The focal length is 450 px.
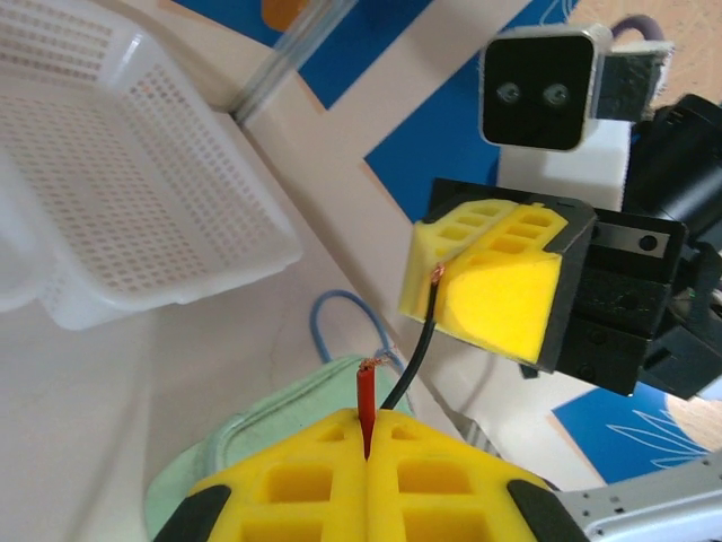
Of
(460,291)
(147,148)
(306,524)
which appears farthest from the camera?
(147,148)

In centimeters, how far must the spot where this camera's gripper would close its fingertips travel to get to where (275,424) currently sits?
27.0

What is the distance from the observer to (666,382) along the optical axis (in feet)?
0.81

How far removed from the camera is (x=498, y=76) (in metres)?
0.17

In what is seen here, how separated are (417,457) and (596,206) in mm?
157

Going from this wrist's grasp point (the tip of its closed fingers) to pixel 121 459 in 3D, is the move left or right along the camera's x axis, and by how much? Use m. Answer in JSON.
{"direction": "left", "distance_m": 0.181}

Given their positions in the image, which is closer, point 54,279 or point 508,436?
point 54,279

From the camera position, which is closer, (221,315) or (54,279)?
(54,279)

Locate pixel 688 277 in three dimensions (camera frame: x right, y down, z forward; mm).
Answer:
(173, 4, 232)

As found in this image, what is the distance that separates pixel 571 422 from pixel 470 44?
0.63 m

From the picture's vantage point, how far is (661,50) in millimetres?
152

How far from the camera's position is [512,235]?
14.0cm

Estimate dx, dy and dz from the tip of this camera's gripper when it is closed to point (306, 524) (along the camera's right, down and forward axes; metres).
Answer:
(-0.009, -0.001, -0.034)

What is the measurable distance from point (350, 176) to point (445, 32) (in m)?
0.28

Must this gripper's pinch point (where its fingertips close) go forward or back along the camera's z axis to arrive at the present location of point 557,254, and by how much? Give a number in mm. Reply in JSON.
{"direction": "forward", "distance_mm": 34}

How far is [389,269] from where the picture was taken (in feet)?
2.67

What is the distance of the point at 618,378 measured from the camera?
16.5 cm

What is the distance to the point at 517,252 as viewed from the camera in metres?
0.14

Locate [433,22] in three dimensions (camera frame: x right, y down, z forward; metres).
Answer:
(0.116, -0.400, 0.710)

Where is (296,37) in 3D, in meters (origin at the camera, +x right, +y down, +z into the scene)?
(-0.115, -0.409, 0.776)

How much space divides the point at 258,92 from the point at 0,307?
2.285 ft

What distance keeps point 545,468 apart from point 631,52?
0.78 metres

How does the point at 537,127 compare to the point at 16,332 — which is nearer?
the point at 537,127

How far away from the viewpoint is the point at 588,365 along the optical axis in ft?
0.56

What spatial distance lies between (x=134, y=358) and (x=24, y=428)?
9.8cm

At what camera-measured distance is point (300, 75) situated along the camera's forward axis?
0.81 metres

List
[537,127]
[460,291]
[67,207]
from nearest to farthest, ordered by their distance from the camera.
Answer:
[460,291], [537,127], [67,207]
